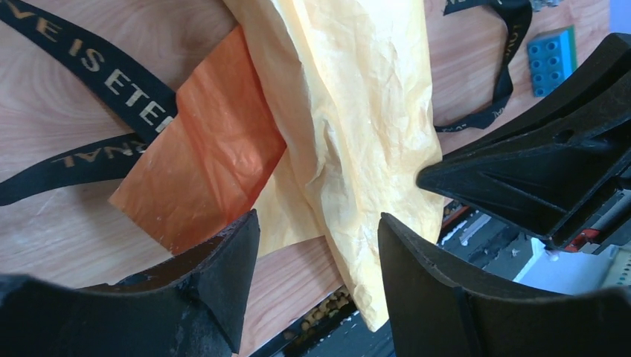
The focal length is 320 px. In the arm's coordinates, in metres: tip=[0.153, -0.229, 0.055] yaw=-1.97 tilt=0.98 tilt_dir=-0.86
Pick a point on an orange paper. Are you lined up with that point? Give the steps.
Orange paper: pixel (196, 180)
Spot straight below the gripper: (273, 207)
Error right in the image: about -0.049 m
Error up in the image: about 0.017 m
Image right, in the arm's axes = (cos(yaw), sin(yaw)) = (cos(-1.97), sin(-1.97)) = (-0.389, -0.921)
Image up, in the arm's axes = (-sin(yaw), cos(yaw)) = (0.921, -0.389)
Move = error right * image right + error up * image up = -0.049 * (-0.389, -0.921) + 0.017 * (0.921, -0.389) = (0.035, 0.039) m
New position = tip + move = (0.153, -0.229) + (0.035, 0.039) = (0.188, -0.190) m
Distance to move = sqrt(0.035^2 + 0.039^2) = 0.052 m
Lined up (within 0.02 m)? 0.052 >= 0.02, so no
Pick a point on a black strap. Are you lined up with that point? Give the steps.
Black strap: pixel (516, 21)
Spot straight below the gripper: (273, 207)
Error right in the image: about 0.248 m
Error up in the image: about 0.166 m
Image right, in the arm's axes = (cos(yaw), sin(yaw)) = (cos(-1.97), sin(-1.97)) = (-0.389, -0.921)
Image up, in the arm's axes = (-sin(yaw), cos(yaw)) = (0.921, -0.389)
Move = error right * image right + error up * image up = 0.248 * (-0.389, -0.921) + 0.166 * (0.921, -0.389) = (0.056, -0.293) m
New position = tip + move = (0.153, -0.229) + (0.056, -0.293) = (0.209, -0.522) m
Distance to move = sqrt(0.056^2 + (-0.293)^2) = 0.298 m
Lined up (within 0.02 m)? 0.298 >= 0.02, so no
